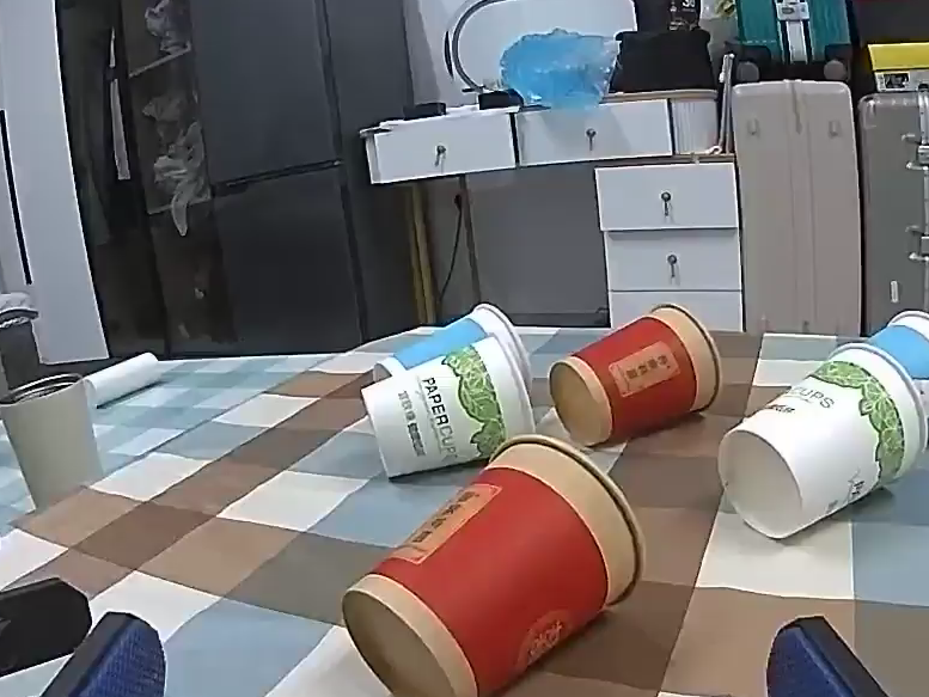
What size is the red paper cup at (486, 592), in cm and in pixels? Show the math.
Real size ~ 10.7 cm
Endpoints: (385, 685), (610, 480)
Apparent size = sqrt((610 - 385)**2 + (685 - 480)**2) = 304 px
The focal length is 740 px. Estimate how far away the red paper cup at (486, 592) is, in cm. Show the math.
Distance = focal length * real size / apparent size = 740 * 10.7 / 304 = 26.0 cm
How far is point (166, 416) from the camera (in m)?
0.925
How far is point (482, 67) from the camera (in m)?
2.288
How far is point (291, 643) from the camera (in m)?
0.294
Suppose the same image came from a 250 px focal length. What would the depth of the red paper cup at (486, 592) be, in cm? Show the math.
Distance = focal length * real size / apparent size = 250 * 10.7 / 304 = 8.8 cm
